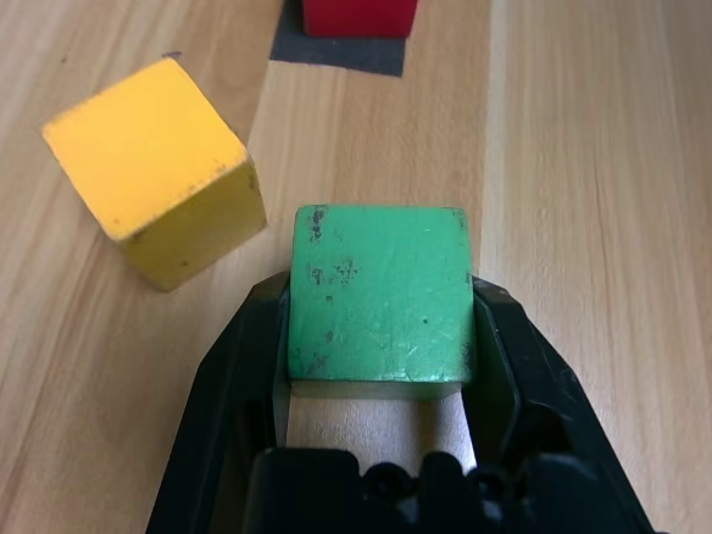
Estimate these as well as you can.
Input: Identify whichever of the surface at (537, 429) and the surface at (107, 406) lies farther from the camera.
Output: surface at (107, 406)
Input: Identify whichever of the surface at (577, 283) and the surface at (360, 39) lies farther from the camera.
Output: surface at (360, 39)
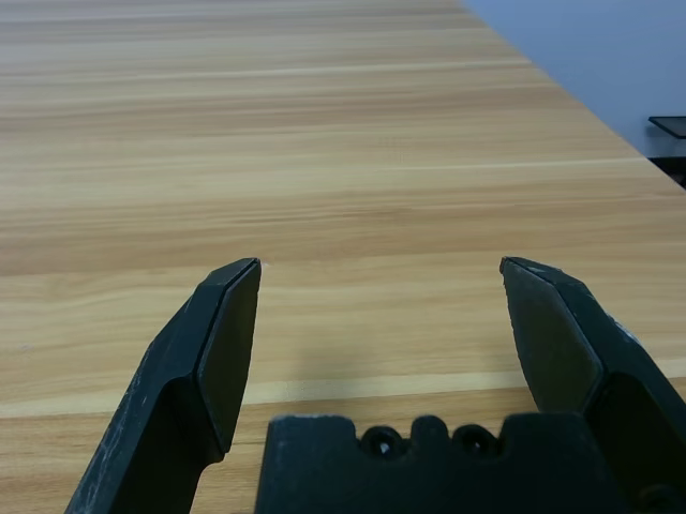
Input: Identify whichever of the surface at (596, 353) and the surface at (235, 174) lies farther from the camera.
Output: surface at (235, 174)
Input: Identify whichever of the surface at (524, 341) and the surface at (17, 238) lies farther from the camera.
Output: surface at (17, 238)
